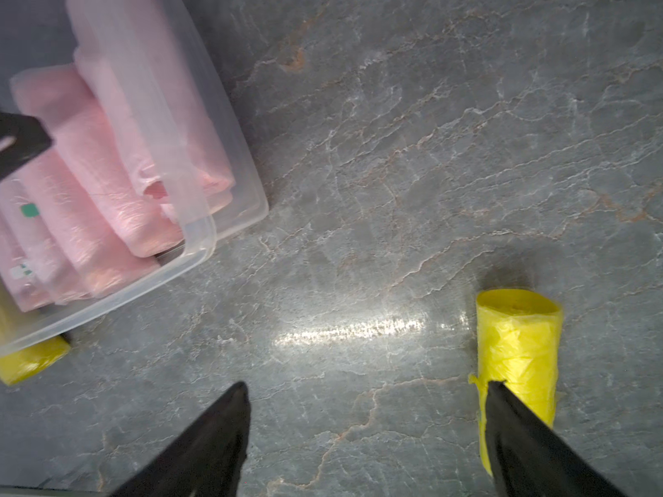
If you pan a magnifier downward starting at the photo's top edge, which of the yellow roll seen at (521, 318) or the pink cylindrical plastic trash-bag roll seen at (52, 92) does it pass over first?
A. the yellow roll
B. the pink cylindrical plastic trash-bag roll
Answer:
B
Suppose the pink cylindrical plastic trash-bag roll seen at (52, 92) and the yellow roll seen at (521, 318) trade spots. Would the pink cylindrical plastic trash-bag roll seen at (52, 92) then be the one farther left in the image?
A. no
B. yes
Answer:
A
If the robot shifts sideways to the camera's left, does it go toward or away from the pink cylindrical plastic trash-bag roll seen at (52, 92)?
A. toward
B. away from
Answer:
A
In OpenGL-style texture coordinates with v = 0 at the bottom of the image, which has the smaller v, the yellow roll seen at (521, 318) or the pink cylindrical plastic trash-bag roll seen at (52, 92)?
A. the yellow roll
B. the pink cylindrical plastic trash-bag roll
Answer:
A
